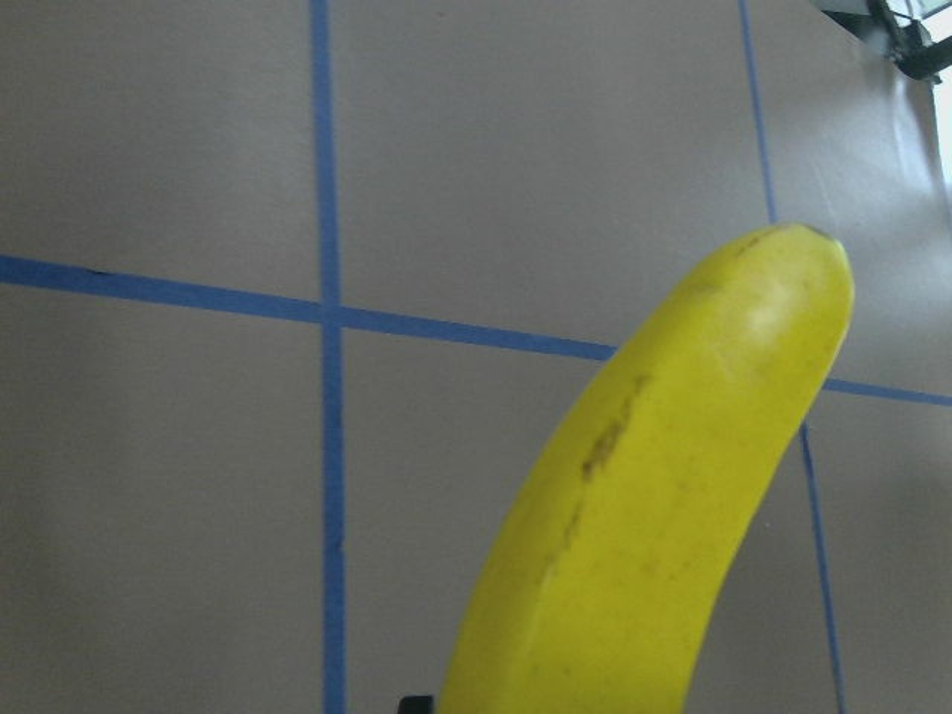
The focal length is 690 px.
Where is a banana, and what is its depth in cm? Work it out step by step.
Pixel: (629, 516)
Opposite edges: (550, 438), (748, 525)
Apparent span = √((748 − 550)² + (525 − 438)²) = 216 px
True span ≈ 3.9 cm
Depth = focal length × true span / apparent span = 690 × 3.9 / 216 = 12.5 cm
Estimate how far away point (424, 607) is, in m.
0.319
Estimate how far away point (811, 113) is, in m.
0.657
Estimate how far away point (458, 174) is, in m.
0.382
